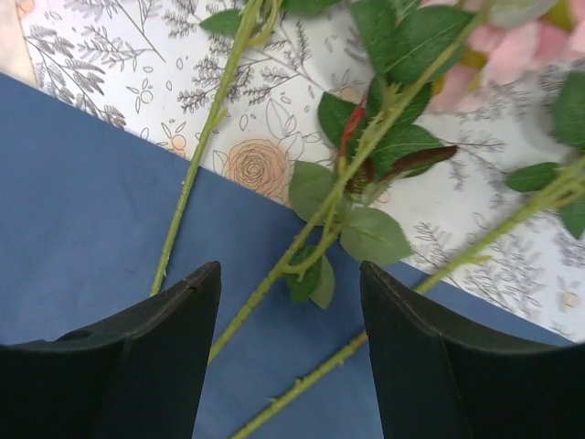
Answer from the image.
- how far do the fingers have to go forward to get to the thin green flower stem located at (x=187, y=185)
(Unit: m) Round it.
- Looks like 0.07 m.
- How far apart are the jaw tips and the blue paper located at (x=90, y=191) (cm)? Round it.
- Something like 15 cm.
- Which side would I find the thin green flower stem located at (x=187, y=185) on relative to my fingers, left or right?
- Hmm, left.
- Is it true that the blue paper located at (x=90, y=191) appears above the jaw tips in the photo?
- Yes.
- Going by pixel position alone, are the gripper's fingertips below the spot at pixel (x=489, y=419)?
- No.
